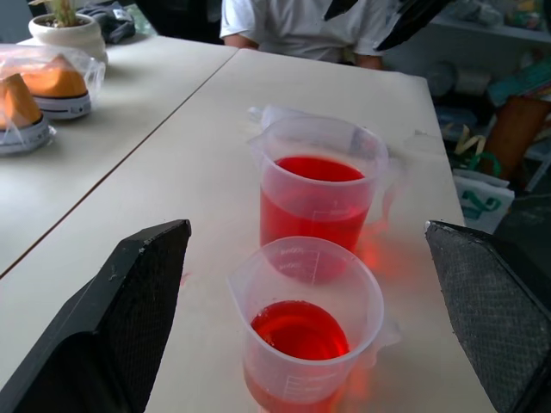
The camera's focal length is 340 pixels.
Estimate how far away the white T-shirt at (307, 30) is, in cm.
98.0
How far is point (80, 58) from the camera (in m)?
0.418
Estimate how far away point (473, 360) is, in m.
0.078
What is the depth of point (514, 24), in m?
1.263
